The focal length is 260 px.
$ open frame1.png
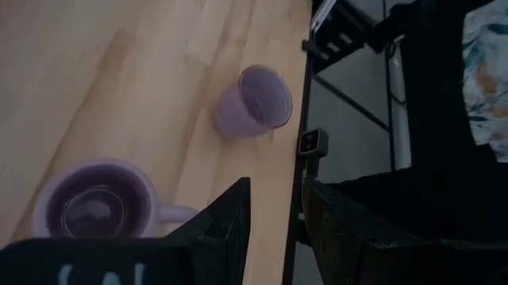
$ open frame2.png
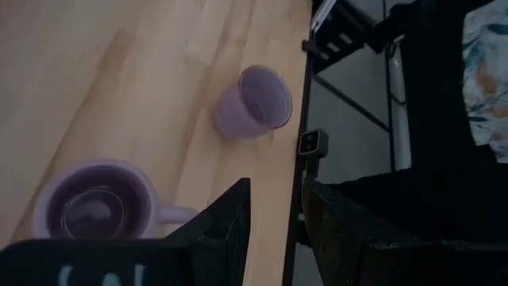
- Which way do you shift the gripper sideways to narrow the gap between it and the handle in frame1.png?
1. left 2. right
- 1
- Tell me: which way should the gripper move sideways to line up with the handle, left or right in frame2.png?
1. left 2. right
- 1
